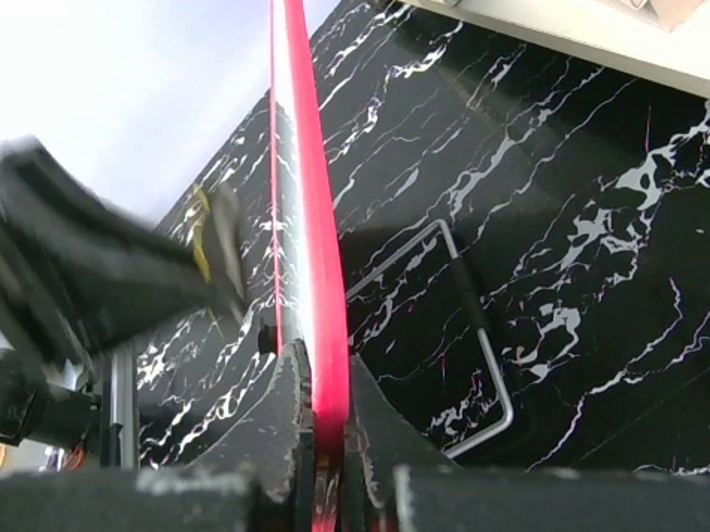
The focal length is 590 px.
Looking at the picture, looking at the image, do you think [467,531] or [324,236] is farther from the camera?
[324,236]

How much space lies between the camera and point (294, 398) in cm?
10.7

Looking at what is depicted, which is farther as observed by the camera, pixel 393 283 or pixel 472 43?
pixel 472 43

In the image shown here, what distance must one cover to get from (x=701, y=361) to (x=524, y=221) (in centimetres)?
13.1

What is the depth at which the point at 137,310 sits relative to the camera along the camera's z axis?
28.2 centimetres

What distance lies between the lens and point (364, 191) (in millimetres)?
480

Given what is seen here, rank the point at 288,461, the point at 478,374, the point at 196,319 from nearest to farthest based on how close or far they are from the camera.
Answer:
1. the point at 288,461
2. the point at 478,374
3. the point at 196,319

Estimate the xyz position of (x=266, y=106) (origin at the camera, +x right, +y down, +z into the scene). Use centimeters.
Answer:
(-10.7, -19.1, 70.3)

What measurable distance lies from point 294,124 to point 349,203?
1.135ft

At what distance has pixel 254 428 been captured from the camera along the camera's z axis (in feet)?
0.302

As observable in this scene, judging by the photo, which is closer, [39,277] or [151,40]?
[39,277]

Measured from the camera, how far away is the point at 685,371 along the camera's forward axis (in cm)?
25.0

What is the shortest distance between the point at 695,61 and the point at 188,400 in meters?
0.457

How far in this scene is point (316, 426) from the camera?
3.89 inches

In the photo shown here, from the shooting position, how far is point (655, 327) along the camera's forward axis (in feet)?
0.878

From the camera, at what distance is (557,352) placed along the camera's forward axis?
0.970ft

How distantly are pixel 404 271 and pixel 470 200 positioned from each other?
65mm

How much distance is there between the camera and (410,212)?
426 millimetres

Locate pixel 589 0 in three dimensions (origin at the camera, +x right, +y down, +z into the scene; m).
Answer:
(0.117, -0.132, 0.297)

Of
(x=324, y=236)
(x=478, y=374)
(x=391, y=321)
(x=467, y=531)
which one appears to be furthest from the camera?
(x=391, y=321)

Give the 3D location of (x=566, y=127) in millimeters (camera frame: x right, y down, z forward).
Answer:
(128, -84, 360)

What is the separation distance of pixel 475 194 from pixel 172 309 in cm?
20.8

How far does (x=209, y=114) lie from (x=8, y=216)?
566 millimetres
